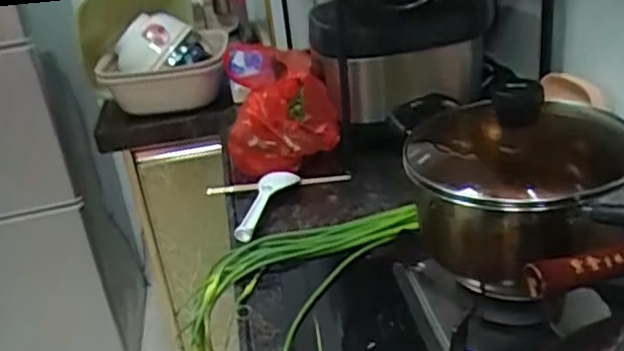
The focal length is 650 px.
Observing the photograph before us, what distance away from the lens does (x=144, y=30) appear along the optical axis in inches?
53.39

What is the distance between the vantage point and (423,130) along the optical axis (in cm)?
74.0

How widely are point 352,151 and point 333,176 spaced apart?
7.5 cm

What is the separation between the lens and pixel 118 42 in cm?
138.9

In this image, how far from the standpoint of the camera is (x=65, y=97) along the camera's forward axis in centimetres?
183.9

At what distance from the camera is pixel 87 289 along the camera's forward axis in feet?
4.852

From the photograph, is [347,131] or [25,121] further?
[25,121]

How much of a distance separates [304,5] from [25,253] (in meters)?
0.825

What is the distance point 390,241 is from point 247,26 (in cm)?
90.0

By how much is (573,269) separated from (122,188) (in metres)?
1.605

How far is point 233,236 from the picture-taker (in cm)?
91.0

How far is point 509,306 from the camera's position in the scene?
665 mm

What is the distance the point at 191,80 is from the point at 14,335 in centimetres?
71.9

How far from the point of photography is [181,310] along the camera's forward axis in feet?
5.106

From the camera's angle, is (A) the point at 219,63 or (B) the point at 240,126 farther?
(A) the point at 219,63

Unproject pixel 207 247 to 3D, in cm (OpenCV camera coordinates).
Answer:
(-23.4, 16.1, 145.9)

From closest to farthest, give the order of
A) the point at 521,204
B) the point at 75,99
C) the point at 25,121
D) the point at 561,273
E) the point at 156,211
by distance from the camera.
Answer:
the point at 561,273 < the point at 521,204 < the point at 25,121 < the point at 156,211 < the point at 75,99

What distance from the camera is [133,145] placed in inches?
54.20

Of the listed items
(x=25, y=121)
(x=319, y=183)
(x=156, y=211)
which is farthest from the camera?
(x=156, y=211)

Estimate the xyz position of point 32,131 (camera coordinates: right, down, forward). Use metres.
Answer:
(-0.561, -0.089, 1.300)

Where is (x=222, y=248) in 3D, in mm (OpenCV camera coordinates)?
(-199, 161, 1436)

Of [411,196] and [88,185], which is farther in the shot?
[88,185]

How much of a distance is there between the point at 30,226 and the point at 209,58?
0.551 m
